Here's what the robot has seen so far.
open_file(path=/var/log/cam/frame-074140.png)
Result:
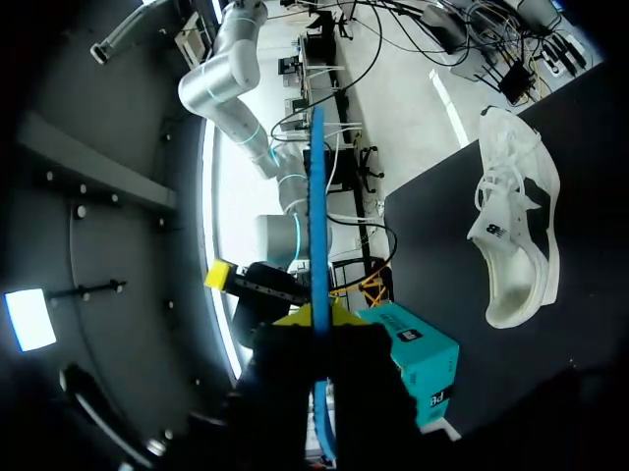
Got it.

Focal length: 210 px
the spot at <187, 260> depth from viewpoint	2.85 m
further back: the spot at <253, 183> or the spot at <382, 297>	The spot at <253, 183>
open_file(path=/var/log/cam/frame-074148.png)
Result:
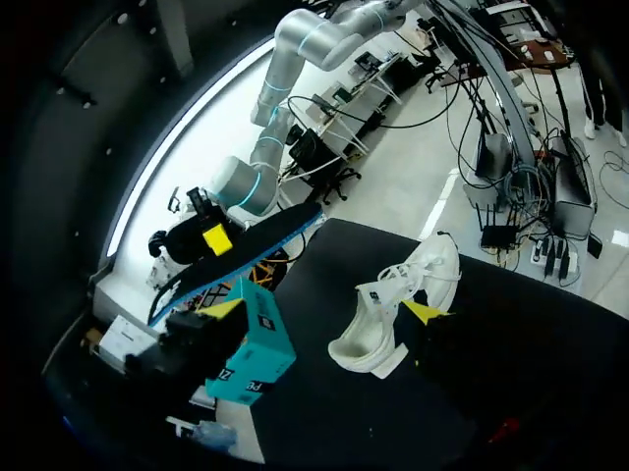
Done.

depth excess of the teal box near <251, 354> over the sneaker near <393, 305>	0.15 m
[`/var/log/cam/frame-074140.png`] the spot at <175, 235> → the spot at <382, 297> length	3.34 m
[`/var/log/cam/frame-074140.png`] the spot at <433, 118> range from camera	1.23 m
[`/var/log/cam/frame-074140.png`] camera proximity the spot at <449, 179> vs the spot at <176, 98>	The spot at <449, 179>
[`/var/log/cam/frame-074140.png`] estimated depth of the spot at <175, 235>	2.84 m
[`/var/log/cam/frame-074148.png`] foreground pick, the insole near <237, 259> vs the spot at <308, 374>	The insole near <237, 259>
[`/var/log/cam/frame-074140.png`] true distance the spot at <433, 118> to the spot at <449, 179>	1.30 m
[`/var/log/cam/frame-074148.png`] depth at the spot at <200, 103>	2.25 m
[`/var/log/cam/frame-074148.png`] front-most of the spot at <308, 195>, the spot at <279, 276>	The spot at <279, 276>
